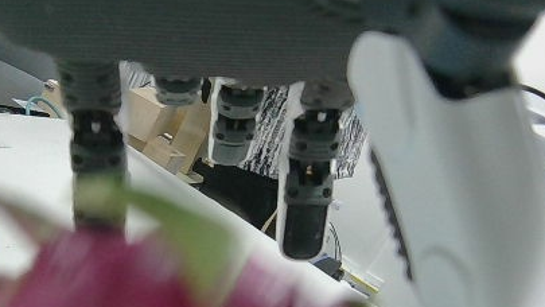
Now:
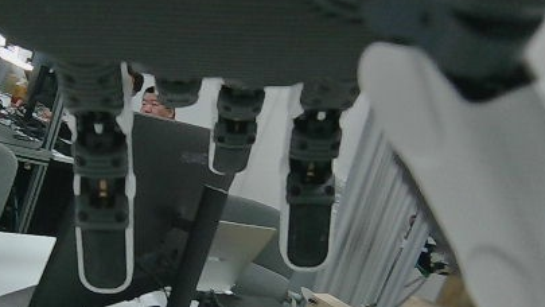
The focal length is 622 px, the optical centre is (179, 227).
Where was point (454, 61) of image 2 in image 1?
on the gripper
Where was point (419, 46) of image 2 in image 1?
on the gripper
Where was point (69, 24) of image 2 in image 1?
on the gripper
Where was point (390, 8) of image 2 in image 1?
on the gripper
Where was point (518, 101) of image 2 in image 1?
on the gripper
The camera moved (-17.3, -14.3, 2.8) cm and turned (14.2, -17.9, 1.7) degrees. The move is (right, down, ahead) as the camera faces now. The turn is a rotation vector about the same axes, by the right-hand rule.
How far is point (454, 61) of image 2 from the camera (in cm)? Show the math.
Match in image 1: it moves with the camera, so can't triangulate
Depth by eye ≈ 7.3 cm
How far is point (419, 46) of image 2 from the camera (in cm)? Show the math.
Match in image 1: it moves with the camera, so can't triangulate
Depth by eye ≈ 7.6 cm
